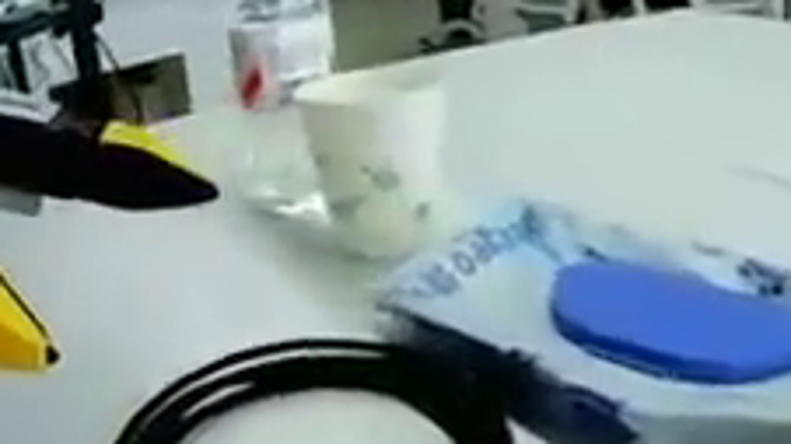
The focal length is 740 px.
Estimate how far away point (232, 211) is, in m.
0.439
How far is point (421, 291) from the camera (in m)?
0.299
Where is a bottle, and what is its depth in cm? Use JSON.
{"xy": [278, 33], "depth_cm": 38.7}
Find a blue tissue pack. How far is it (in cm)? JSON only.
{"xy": [677, 354], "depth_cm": 23.2}
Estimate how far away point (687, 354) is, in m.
0.231
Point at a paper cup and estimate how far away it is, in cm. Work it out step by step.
Location: (372, 120)
Endpoints: (316, 166), (439, 166)
Apparent size = 439 - 316 = 123 px
Real size ~ 5.9 cm
Distance = focal length * real size / apparent size = 740 * 5.9 / 123 = 35.5 cm
